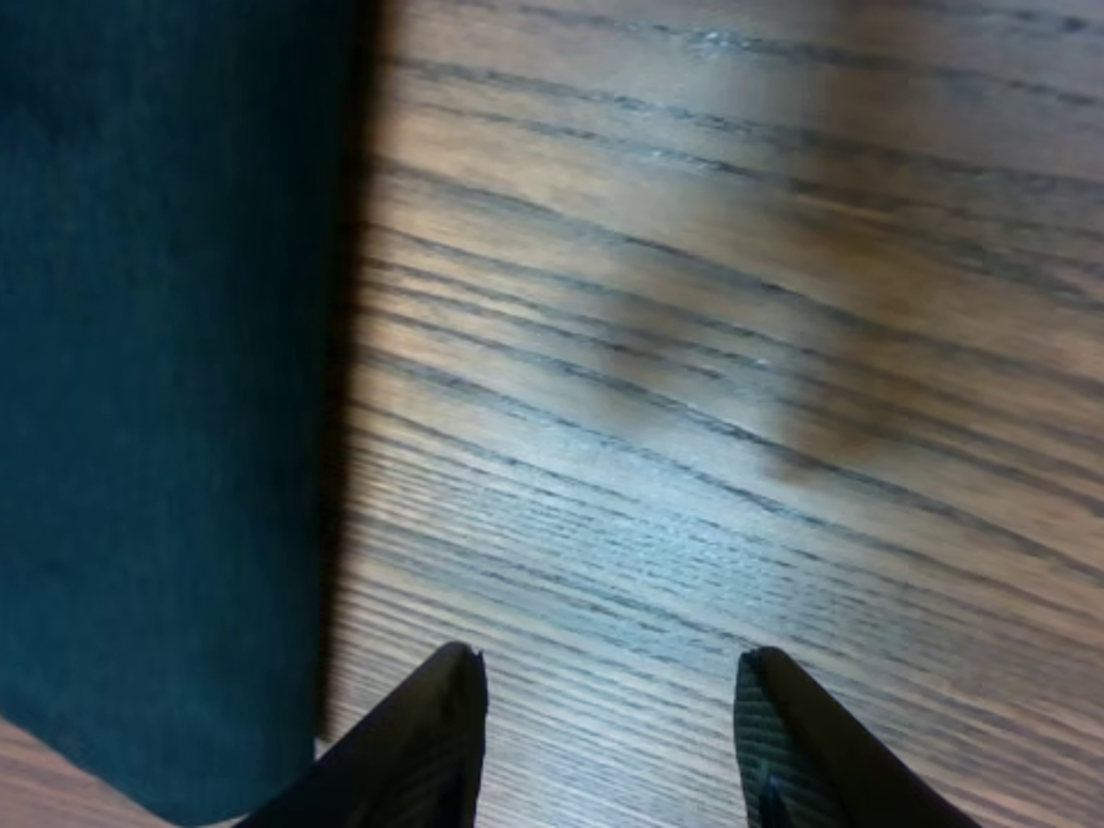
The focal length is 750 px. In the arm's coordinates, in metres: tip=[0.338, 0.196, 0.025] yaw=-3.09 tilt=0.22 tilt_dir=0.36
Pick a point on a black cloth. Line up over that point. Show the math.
Black cloth: pixel (111, 129)
Where the gripper would land: (649, 530)
Gap right in the picture ≈ -0.065 m
Gap up in the picture ≈ 0.062 m
Picture right, in the arm's axes = (cos(yaw), sin(yaw)) = (cos(-3.09), sin(-3.09)) = (-0.999, -0.052)
Picture up, in the arm's axes = (-sin(yaw), cos(yaw)) = (0.052, -0.999)
Move = gap right × picture right + gap up × picture up = -0.065 × (-0.999, -0.052) + 0.062 × (0.052, -0.999) = (0.068, -0.059) m
Target = tip + move = (0.338, 0.196) + (0.068, -0.059) = (0.406, 0.137) m
Distance to move = √(0.068² + (-0.059)²) = 0.090 m
Lined up already (within 0.02 m)? 0.090 ≥ 0.02, so no
